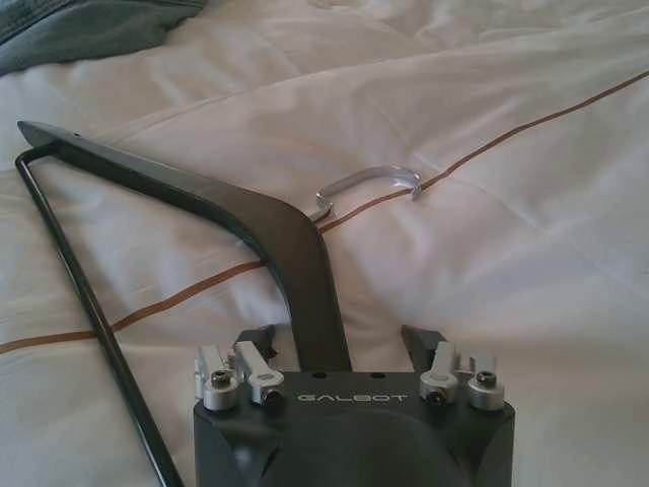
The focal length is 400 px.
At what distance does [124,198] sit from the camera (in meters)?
0.28

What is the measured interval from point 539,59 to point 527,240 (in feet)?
0.96

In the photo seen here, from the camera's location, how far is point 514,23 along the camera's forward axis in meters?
0.62

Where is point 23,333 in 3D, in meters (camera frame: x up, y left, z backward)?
(-0.045, 0.152, -0.201)

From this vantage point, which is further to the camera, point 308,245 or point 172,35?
point 172,35

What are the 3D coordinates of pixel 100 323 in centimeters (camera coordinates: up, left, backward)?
(-4.0, 11.5, -20.6)

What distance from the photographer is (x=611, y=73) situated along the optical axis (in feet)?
1.35

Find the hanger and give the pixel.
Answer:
(275,228)

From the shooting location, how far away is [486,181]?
289 mm

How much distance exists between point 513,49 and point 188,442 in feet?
1.65

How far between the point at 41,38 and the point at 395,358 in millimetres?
471

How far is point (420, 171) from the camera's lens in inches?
11.85

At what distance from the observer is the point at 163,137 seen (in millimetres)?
319

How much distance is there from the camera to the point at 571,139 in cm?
32.3

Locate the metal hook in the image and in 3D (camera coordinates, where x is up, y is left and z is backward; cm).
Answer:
(366, 176), at (5.3, -3.5, -29.8)

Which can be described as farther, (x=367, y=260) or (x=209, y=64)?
(x=209, y=64)

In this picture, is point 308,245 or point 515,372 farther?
point 308,245

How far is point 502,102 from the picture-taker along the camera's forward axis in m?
0.36

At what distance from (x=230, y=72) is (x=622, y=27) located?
20.24 inches
